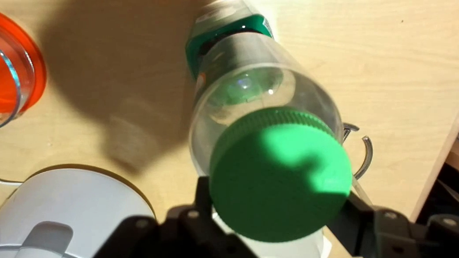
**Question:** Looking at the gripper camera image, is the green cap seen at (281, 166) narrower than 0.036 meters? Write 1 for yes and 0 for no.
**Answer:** 0

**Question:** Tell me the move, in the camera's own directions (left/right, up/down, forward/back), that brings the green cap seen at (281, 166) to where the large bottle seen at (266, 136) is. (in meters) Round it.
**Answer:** 0.01 meters left, 0.01 meters up, 0.00 meters back

